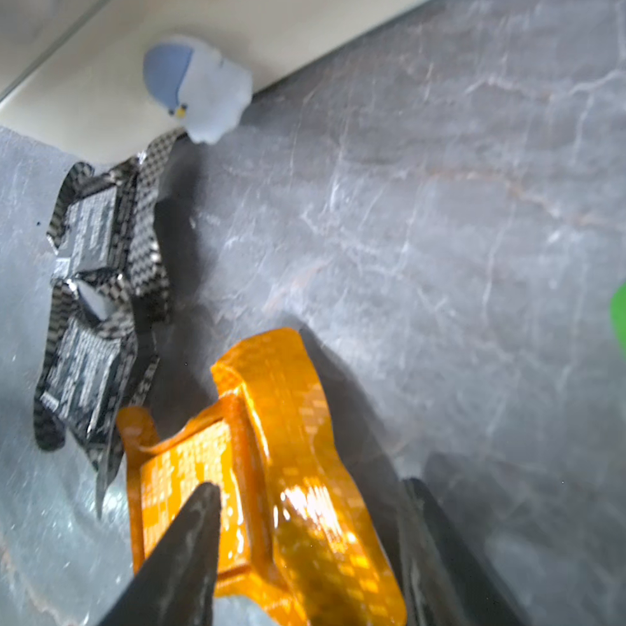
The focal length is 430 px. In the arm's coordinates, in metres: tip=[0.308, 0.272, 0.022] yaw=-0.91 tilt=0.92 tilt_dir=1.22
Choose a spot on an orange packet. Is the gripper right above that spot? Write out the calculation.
Orange packet: pixel (261, 467)
Where the gripper would land: (315, 493)
Gap right in the picture ≈ -0.017 m
Gap up in the picture ≈ 0.003 m
Picture right, in the arm's axes = (cos(yaw), sin(yaw)) = (cos(-0.91), sin(-0.91)) = (0.614, -0.790)
Picture up, in the arm's axes = (-sin(yaw), cos(yaw)) = (0.790, 0.614)
Move = gap right × picture right + gap up × picture up = -0.017 × (0.614, -0.790) + 0.003 × (0.790, 0.614) = (-0.008, 0.015) m
New position = tip + move = (0.308, 0.272) + (-0.008, 0.015) = (0.300, 0.287) m
Length of the move = √((-0.008)² + 0.015²) = 0.017 m
Lined up (within 0.02 m)? 0.017 < 0.02, so yes
